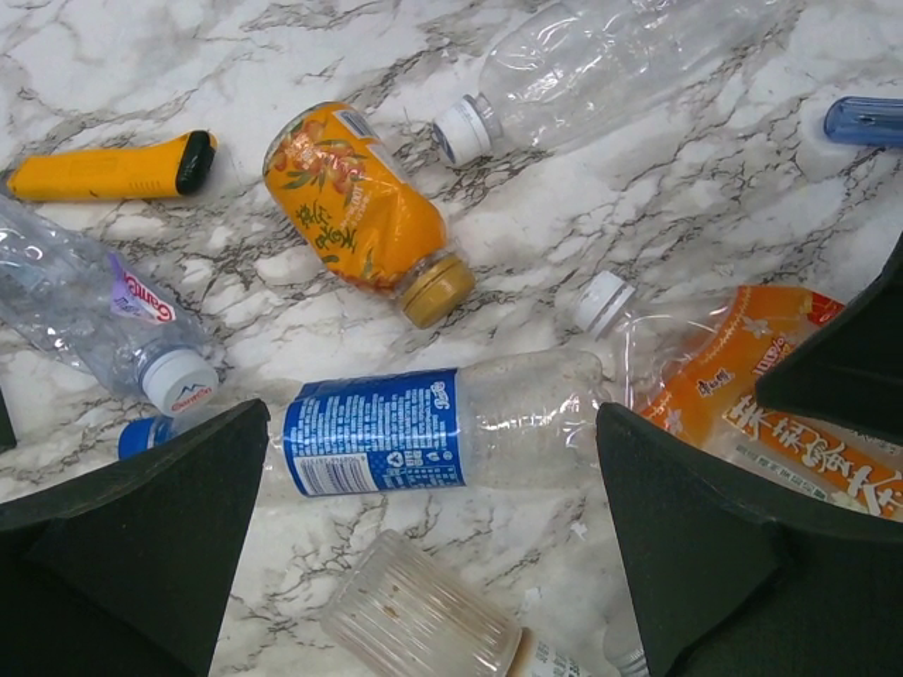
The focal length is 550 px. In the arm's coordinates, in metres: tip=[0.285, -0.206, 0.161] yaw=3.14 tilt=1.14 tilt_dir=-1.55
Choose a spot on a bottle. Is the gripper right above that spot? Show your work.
Bottle: at (71, 295)
Spot straight below the gripper: (451, 443)
Error right in the image ≈ -0.205 m
Error up in the image ≈ 0.081 m
Image right, in the arm's axes = (cos(yaw), sin(yaw)) = (cos(3.14), sin(3.14)) = (-1.000, 0.002)
Image up, in the arm's axes = (-sin(yaw), cos(yaw)) = (-0.002, -1.000)
Move = error right × image right + error up × image up = -0.205 × (-1.000, 0.002) + 0.081 × (-0.002, -1.000) = (0.205, -0.081) m
Target = tip + move = (0.285, -0.206) + (0.205, -0.081) = (0.490, -0.287) m
Length of the move = √(0.205² + (-0.081)²) = 0.220 m
Lined up (within 0.02 m)? 0.220 ≥ 0.02, so no
